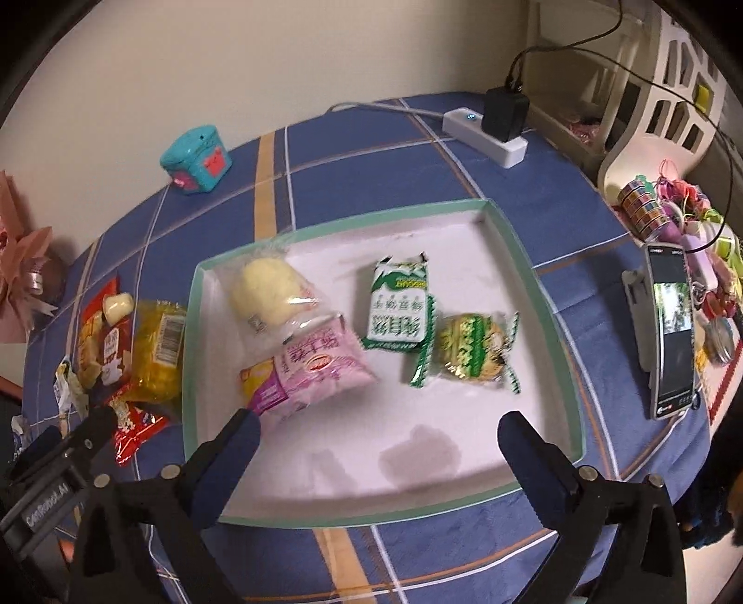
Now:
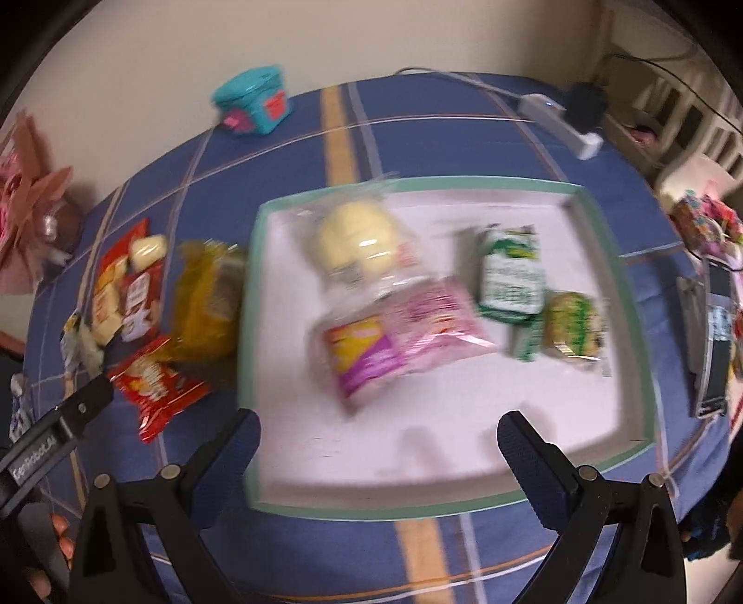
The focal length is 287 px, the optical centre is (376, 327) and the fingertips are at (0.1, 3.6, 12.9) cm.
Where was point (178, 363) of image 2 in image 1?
[141, 402]
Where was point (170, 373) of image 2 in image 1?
[137, 411]
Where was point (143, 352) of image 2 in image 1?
[117, 394]
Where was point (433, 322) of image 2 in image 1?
[309, 361]
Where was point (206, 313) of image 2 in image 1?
[156, 361]
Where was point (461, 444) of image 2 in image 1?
[365, 466]
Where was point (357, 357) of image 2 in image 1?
[254, 393]
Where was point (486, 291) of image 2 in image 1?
[372, 325]
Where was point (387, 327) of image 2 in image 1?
[277, 367]
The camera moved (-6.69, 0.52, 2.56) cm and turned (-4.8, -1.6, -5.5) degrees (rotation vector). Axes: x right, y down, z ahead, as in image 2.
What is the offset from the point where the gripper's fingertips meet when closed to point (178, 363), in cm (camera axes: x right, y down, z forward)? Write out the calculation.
Same point in image 1: (141, 402)
Lens distortion: too large to triangulate
Estimated depth ≈ 17.9 cm
Right of the camera ≈ -15.1 cm
Down from the camera ≈ 2.7 cm
Offset = (right, down, depth) − fingertips = (-15.1, 2.7, 17.9) − (0.1, 3.6, 12.9) = (-15.2, -0.9, 5.0) cm
Between the fingers? no
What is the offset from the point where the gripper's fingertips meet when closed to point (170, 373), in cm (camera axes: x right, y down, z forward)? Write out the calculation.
Same point in image 1: (137, 411)
Lens distortion: too large to triangulate
Estimated depth ≈ 17.1 cm
Right of the camera ≈ -15.3 cm
Down from the camera ≈ 3.4 cm
Offset = (right, down, depth) − fingertips = (-15.3, 3.4, 17.1) − (0.1, 3.6, 12.9) = (-15.4, -0.2, 4.2) cm
Between the fingers? no
